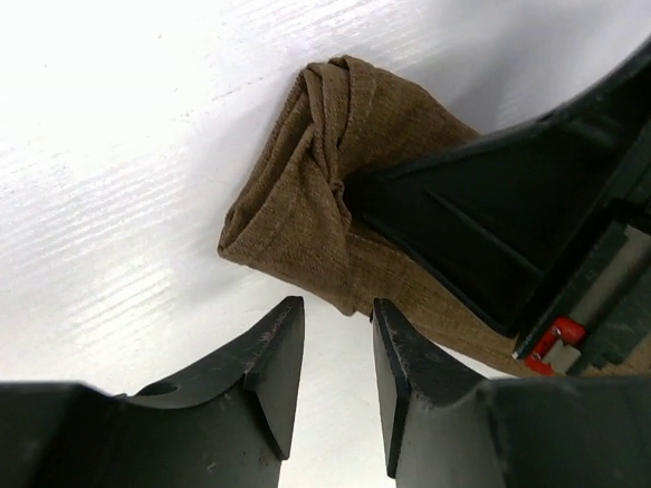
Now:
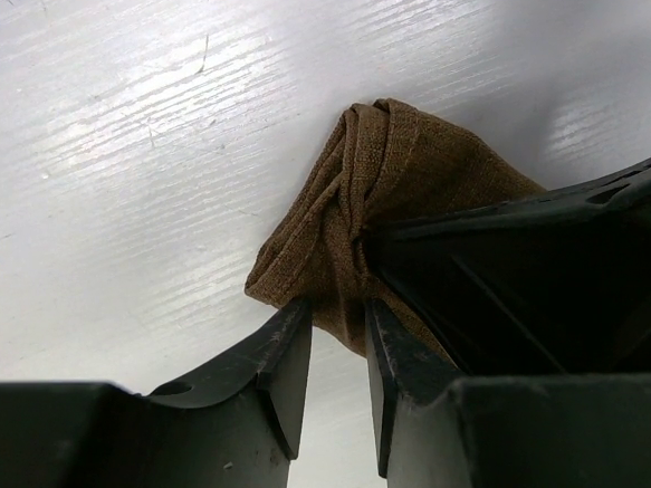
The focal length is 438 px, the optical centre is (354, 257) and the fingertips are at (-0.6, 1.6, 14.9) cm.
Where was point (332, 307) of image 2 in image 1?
[312, 263]
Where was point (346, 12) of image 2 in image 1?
out of view
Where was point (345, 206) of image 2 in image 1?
[321, 156]
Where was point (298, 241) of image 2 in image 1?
[281, 192]
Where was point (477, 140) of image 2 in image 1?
[423, 91]
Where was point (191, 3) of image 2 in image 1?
out of view
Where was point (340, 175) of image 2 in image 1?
[312, 127]
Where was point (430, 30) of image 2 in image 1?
out of view
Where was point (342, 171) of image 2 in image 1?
[313, 123]
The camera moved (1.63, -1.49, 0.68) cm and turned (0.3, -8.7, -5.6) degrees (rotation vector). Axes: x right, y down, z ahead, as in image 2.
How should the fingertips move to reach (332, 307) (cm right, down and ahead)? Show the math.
In image 1: (312, 263)
Lens distortion: small
With the camera's turn undone = (312, 263) rotated by (-0.3, 8.7, 5.6) degrees = (378, 264)
Parallax in x = 378 - 332 = 46 px
Pixels from centre = 378 - 354 = 24 px
Depth = (focal length * move right - pixels from centre * move ahead) / parallax = (438 * 1.63 - 24 * 0.68) / 46 = (713.94 - 16.32) / 46 = 697.62 / 46 = 15.2 cm
Right of the camera = (x - centre x) * depth / focal length = (332 - 354) * 15.2 / 438 = -0.8 cm
Down from the camera = (y - centre y) * depth / focal length = (307 - 257) * 15.2 / 438 = 1.7 cm
Offset = (right, down, depth) - fingertips = (-0.8, 1.7, 15.2) - (-0.6, 1.6, 14.9) = (-0.2, 0.1, 0.3) cm
Between the fingers? yes
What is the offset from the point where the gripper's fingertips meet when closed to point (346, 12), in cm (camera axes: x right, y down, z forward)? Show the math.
In image 1: out of view, so can't triangulate
Depth ~ 14.1 cm
Right of the camera = (x - centre x) * depth / focal length = (346 - 354) * 14.1 / 438 = -0.3 cm
Down from the camera = (y - centre y) * depth / focal length = (12 - 257) * 14.1 / 438 = -7.9 cm
Offset = (right, down, depth) - fingertips = (-0.3, -7.9, 14.1) - (-0.6, 1.6, 14.9) = (0.3, -9.5, -0.8) cm
Between the fingers? no
